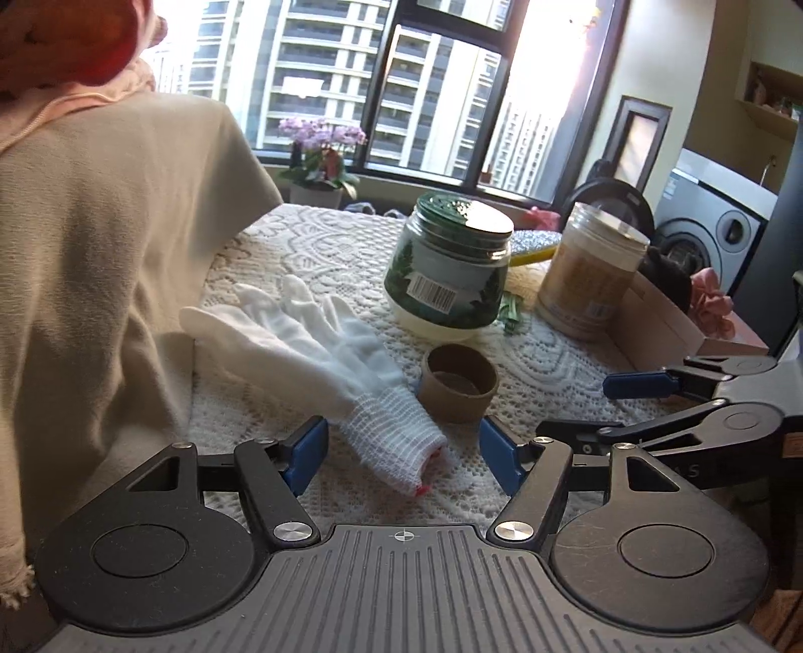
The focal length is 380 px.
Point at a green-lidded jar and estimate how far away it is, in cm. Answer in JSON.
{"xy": [452, 266], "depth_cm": 21.9}
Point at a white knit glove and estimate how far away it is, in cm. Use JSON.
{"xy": [321, 362], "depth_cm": 17.0}
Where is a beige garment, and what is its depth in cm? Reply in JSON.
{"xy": [101, 282], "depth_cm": 10.7}
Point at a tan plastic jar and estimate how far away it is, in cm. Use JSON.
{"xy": [587, 277], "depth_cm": 27.7}
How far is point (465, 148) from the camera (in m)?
2.135
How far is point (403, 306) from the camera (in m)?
0.238
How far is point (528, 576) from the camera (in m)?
0.049
